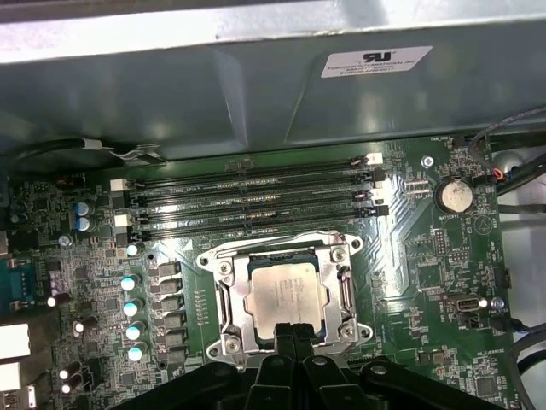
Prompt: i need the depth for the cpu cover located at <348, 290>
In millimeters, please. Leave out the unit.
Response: 205

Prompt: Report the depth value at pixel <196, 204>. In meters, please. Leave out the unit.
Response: 0.206

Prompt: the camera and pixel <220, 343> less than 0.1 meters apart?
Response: no

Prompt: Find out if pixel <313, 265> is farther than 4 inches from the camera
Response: yes

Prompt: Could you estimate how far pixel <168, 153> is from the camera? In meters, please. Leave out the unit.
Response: 0.203

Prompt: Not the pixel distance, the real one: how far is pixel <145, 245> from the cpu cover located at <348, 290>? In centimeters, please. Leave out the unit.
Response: 12.6

